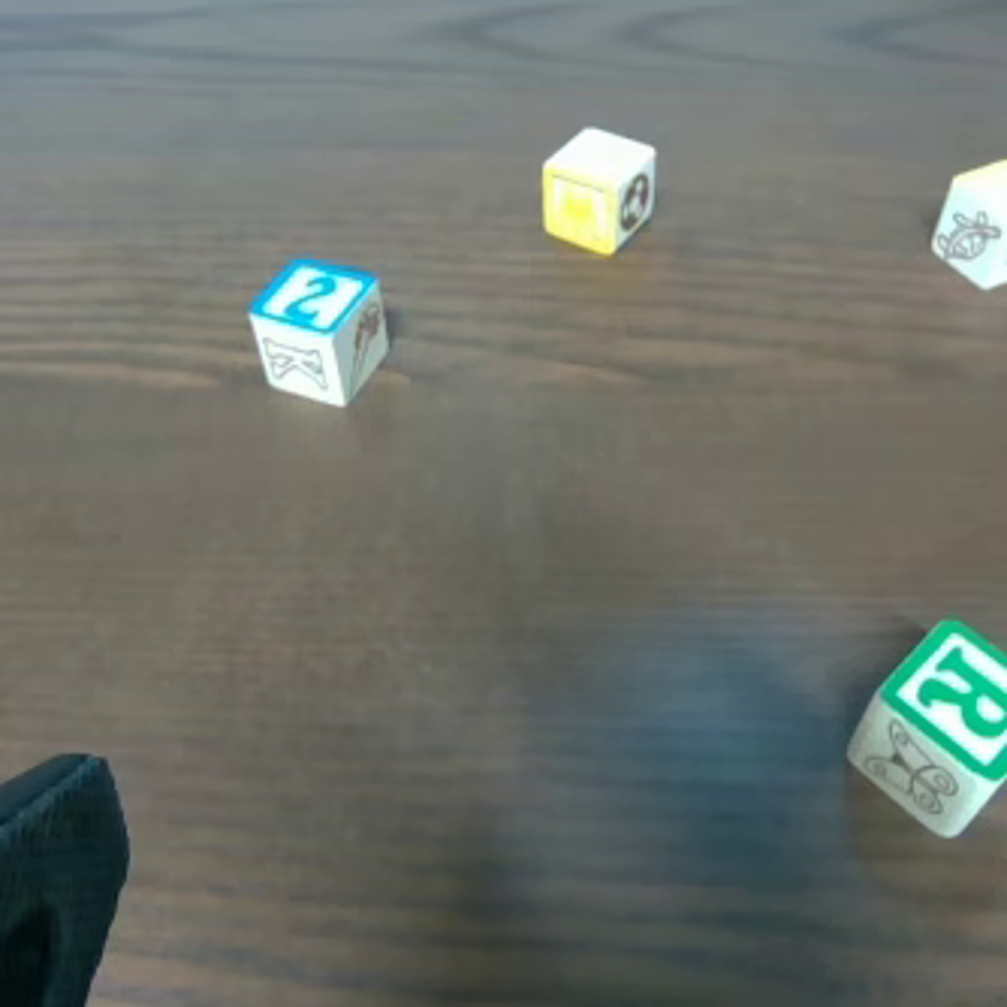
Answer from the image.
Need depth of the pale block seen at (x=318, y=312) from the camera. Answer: 287 mm.
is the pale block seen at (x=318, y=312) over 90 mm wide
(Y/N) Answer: N.
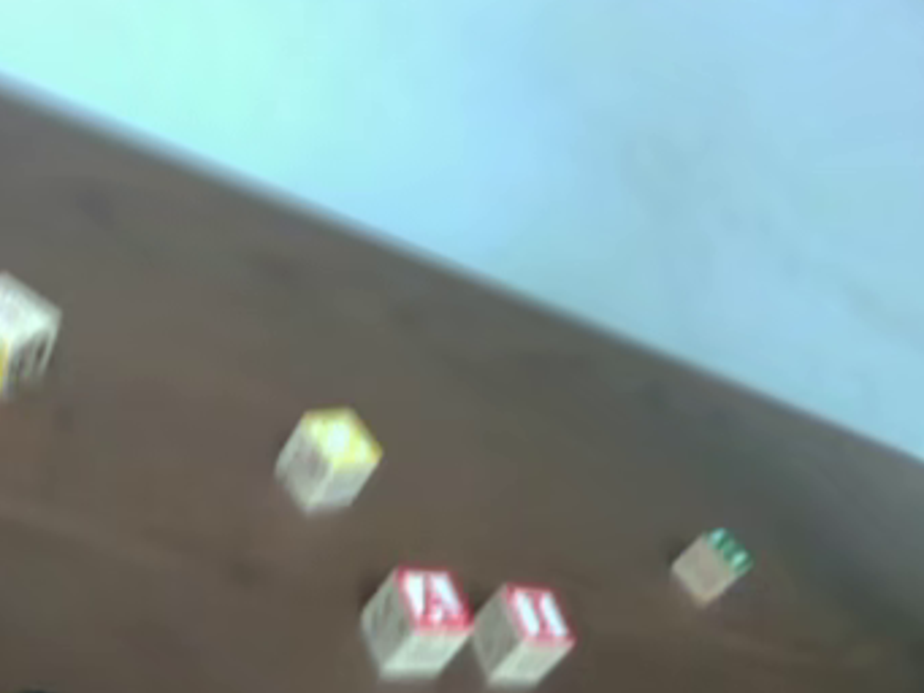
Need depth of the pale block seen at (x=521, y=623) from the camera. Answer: 369 mm.
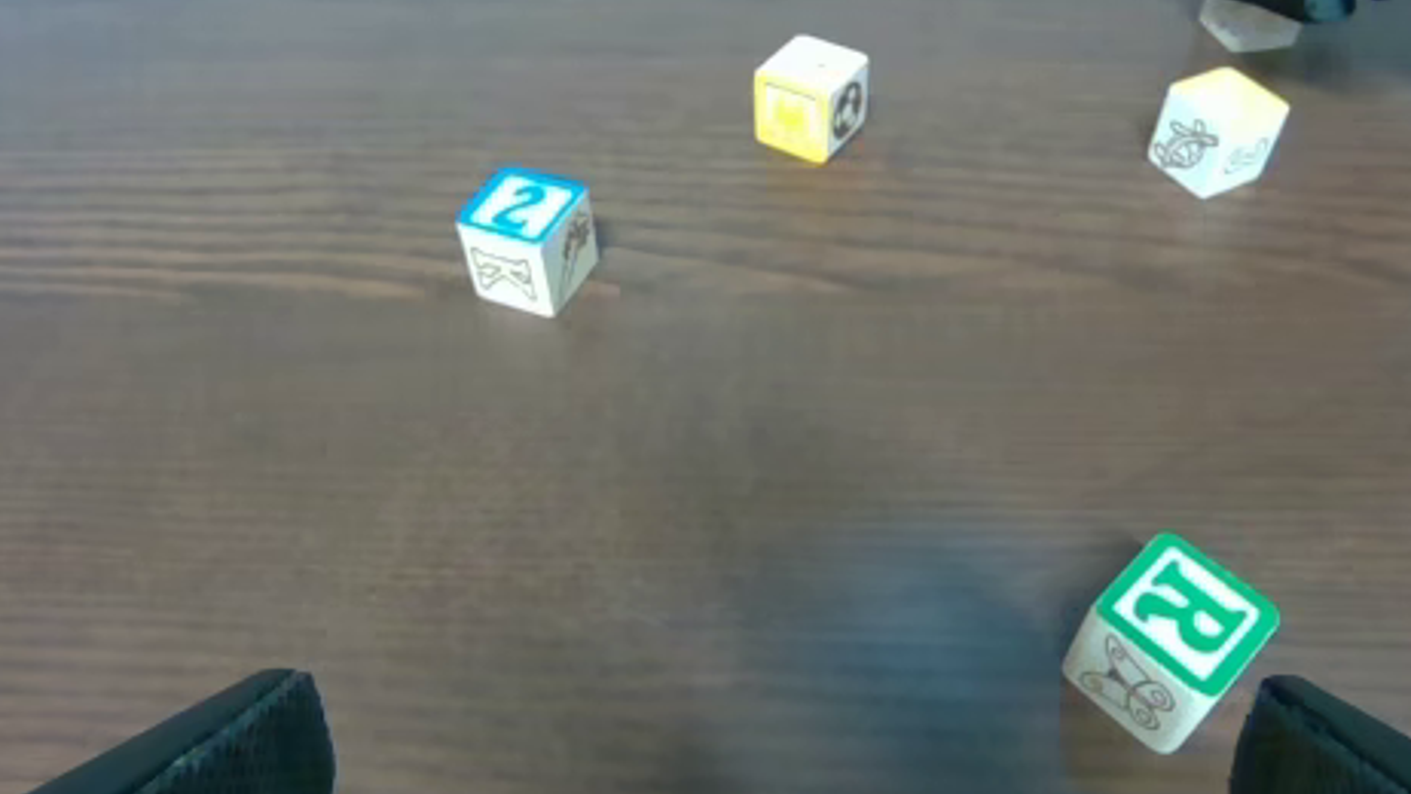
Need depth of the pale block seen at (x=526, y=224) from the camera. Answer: 286 mm.
